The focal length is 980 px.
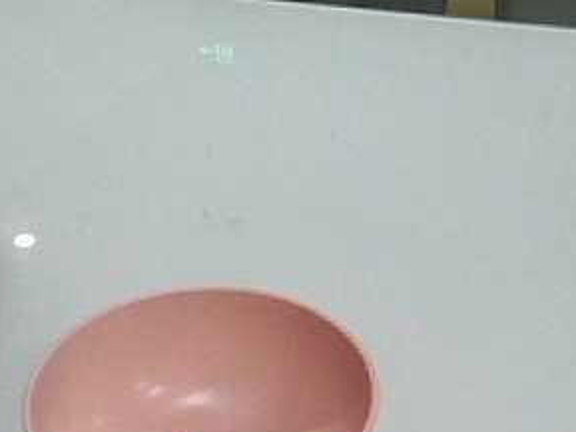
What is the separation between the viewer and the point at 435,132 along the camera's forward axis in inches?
27.90

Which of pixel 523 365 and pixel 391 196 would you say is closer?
pixel 523 365

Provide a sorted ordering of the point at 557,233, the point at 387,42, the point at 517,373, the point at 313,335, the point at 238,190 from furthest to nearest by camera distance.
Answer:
the point at 387,42
the point at 238,190
the point at 557,233
the point at 517,373
the point at 313,335

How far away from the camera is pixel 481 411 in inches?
17.69

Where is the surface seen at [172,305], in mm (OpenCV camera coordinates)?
(-50, 39, 422)

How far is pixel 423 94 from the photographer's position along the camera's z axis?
2.523 ft

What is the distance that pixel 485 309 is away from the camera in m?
0.52

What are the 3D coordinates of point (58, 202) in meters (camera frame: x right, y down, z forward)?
(-0.145, -0.009, 0.616)

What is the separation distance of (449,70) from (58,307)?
42.2 centimetres

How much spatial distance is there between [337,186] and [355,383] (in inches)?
10.11

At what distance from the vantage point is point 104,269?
54.7cm

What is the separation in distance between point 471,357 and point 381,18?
0.50 m

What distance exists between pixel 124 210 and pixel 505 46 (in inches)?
15.97

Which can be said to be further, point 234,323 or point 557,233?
point 557,233

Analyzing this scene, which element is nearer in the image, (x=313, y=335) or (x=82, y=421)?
(x=82, y=421)

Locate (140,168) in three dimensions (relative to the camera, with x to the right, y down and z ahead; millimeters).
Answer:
(-99, -32, 659)

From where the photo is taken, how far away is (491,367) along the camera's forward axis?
0.48 m

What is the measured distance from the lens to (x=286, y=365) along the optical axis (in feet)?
1.39

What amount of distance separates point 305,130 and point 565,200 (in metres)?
0.19

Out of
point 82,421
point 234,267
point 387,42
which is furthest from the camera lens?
point 387,42

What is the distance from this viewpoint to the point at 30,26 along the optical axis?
0.90m

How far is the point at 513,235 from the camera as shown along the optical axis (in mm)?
586

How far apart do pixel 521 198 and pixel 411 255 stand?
101mm
